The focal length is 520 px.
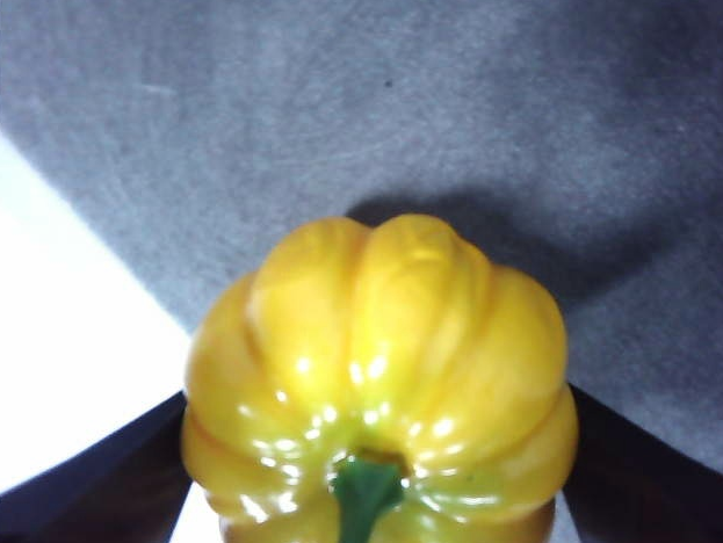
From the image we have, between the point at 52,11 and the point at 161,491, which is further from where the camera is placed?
the point at 52,11

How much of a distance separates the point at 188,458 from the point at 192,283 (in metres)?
0.064

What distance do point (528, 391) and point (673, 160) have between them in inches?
2.77

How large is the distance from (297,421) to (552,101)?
88 mm

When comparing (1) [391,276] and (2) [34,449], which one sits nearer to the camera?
(1) [391,276]

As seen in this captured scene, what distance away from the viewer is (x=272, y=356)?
0.082 m

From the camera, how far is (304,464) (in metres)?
0.082

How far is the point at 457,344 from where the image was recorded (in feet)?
0.263

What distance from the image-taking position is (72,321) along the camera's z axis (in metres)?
0.157

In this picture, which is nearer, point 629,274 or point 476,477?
point 476,477

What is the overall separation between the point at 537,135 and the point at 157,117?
0.307 feet

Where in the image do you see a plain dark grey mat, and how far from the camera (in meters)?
(550,121), 0.117 meters

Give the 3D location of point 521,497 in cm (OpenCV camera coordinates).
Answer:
(2.5, 3.5, 8.1)

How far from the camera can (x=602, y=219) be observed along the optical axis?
0.398ft

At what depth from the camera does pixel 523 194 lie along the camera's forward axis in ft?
0.403

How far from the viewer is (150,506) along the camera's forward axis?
9.7 centimetres

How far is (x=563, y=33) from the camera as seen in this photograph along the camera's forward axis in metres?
0.112

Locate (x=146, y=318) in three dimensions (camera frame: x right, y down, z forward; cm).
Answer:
(-6.1, 1.3, 15.2)
